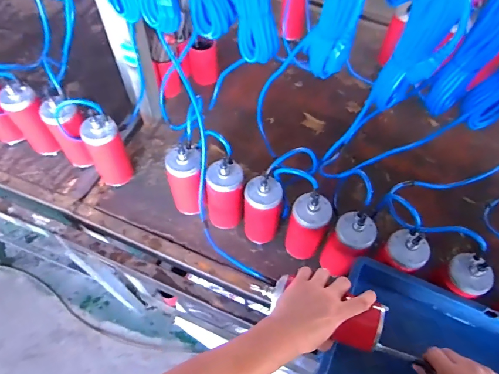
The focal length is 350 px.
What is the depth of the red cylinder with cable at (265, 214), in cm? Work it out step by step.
Endpoints: (262, 175), (262, 244)
True span ~ 15.0 cm
Span in pixels = 244 - 175 = 69 px
Depth = focal length * true span / span in pixels = 350 * 15.0 / 69 = 76.1 cm
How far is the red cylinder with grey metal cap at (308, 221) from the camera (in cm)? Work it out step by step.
Endpoints: (320, 194), (291, 256)
True span ~ 14.5 cm
Span in pixels = sqrt((320 - 291)**2 + (256 - 194)**2) = 68 px
Depth = focal length * true span / span in pixels = 350 * 14.5 / 68 = 74.6 cm
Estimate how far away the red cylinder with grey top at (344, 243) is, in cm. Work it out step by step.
Endpoints: (367, 215), (327, 269)
True span ~ 13.7 cm
Span in pixels = sqrt((367 - 327)**2 + (269 - 215)**2) = 67 px
Depth = focal length * true span / span in pixels = 350 * 13.7 / 67 = 71.6 cm
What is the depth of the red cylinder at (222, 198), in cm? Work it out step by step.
Endpoints: (225, 158), (225, 229)
True span ~ 15.8 cm
Span in pixels = 229 - 158 = 71 px
Depth = focal length * true span / span in pixels = 350 * 15.8 / 71 = 77.9 cm
